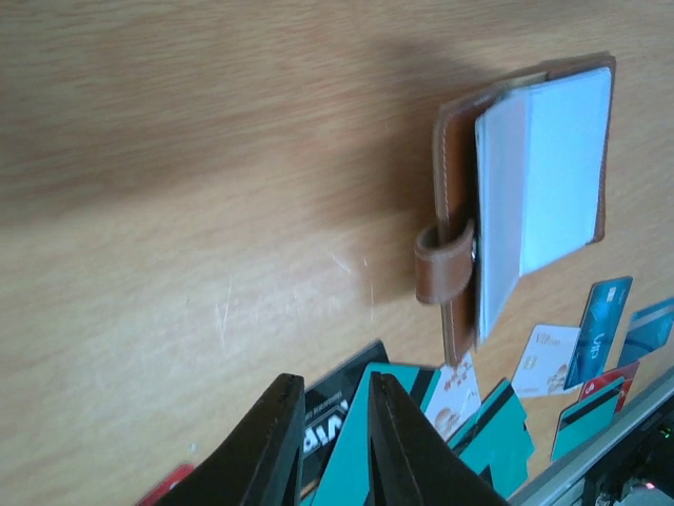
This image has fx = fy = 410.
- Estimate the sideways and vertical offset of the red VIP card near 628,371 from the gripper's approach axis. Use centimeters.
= 25.4 to the right, then 17.9 down
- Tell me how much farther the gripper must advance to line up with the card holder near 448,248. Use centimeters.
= 5.2
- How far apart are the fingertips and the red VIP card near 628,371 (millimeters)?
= 374
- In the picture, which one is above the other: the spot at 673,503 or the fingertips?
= the fingertips
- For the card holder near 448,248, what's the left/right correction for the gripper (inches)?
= 1.4 to the right
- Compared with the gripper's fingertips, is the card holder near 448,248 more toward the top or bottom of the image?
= top
